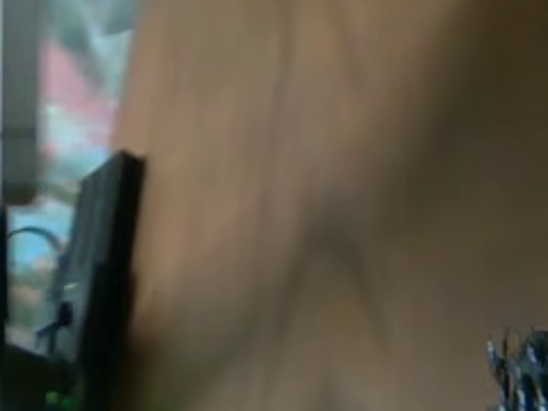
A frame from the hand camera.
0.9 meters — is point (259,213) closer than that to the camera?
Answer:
yes
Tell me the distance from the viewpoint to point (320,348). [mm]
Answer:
341
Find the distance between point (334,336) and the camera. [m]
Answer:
0.338
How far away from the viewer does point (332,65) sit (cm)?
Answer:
43.0
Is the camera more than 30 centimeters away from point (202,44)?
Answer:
yes
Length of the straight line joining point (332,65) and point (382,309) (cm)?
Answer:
16.1
